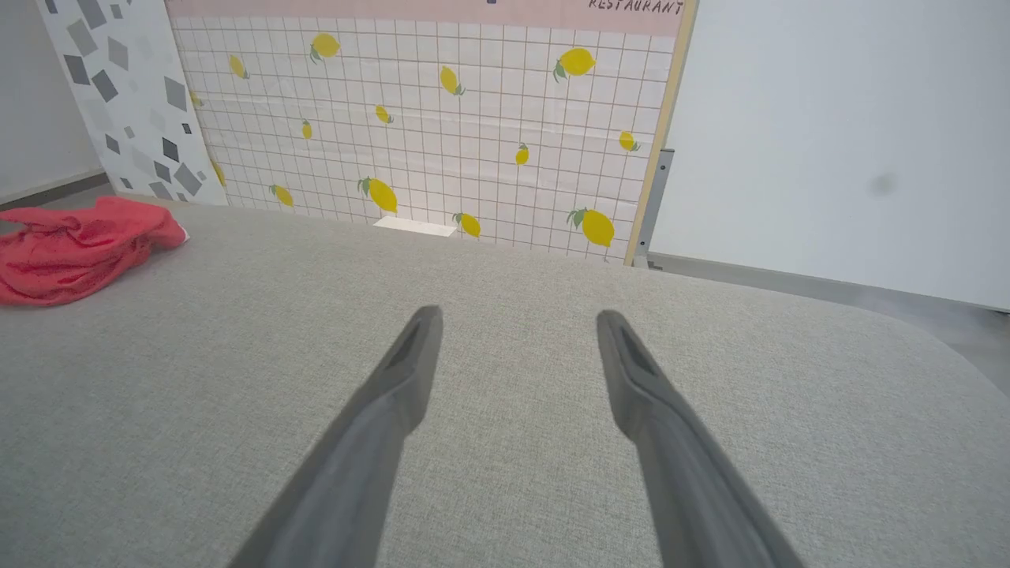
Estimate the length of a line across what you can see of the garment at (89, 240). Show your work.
True span ≈ 8.4 cm
Opposite edges: (85, 208), (96, 291)
Span in the image = √((96 - 85)² + (291 - 208)²) = 84 px
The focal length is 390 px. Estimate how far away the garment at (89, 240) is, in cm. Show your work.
Distance from the camera = focal length × true span / span in the image = 390 × 8.4 / 84 = 39.0 cm
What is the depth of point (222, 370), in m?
0.295
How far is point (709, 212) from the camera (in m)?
1.020
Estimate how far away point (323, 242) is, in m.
0.482
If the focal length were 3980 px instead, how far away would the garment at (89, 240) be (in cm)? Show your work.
Distance from the camera = focal length × true span / span in the image = 3980 × 8.4 / 84 = 398.0 cm
